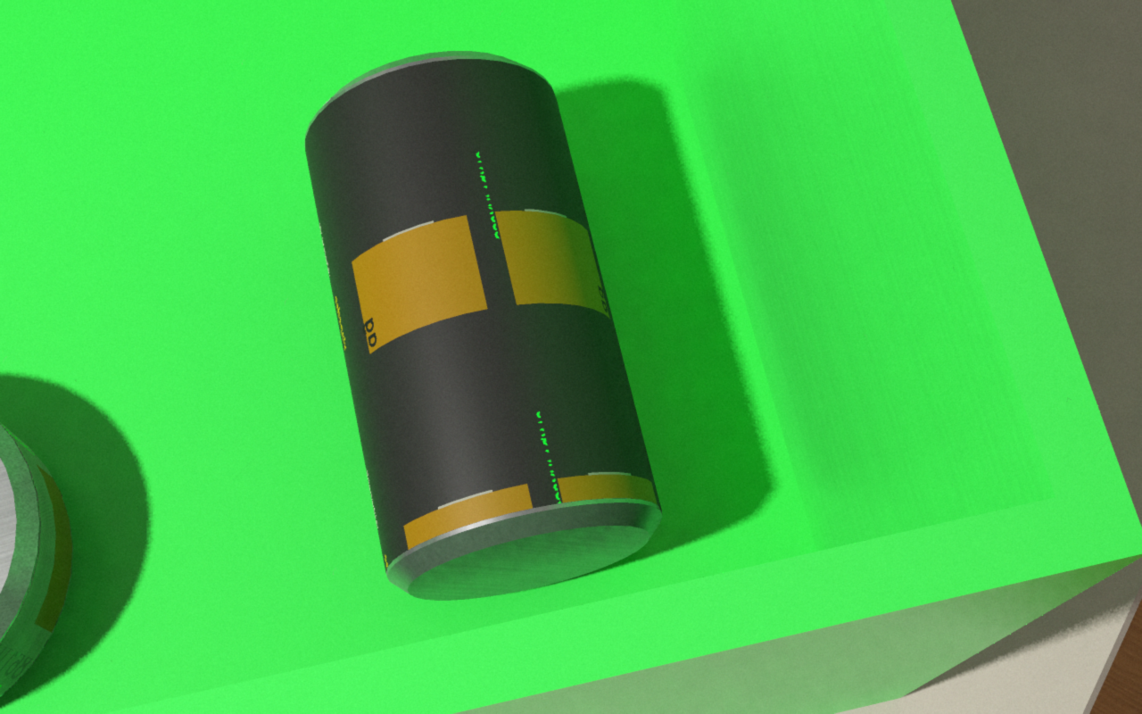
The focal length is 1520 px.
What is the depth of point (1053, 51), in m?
0.45
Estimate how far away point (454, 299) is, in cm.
34.3
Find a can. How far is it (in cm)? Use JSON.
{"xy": [476, 329], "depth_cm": 34.0}
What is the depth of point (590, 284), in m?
0.36
